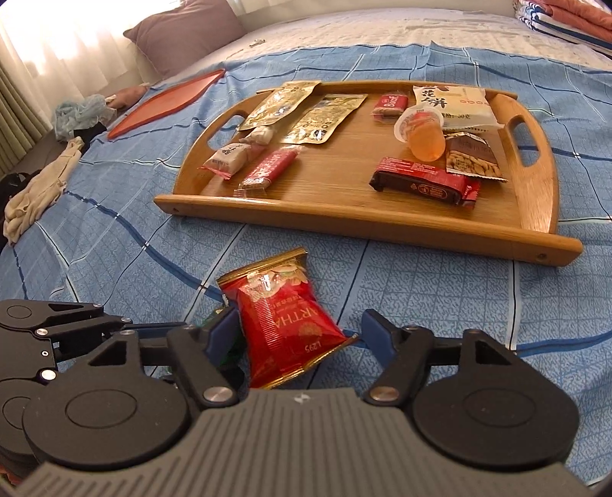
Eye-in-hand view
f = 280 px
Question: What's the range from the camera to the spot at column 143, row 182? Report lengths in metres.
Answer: 0.358 m.

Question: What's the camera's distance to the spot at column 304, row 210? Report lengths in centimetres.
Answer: 20.2 cm.

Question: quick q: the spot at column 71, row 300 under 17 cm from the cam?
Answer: No.

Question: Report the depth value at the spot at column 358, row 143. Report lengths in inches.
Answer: 10.6 in.

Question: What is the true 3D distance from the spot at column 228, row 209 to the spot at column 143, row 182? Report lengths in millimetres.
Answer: 217 mm.

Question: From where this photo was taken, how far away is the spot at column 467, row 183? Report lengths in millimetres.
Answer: 186 mm.

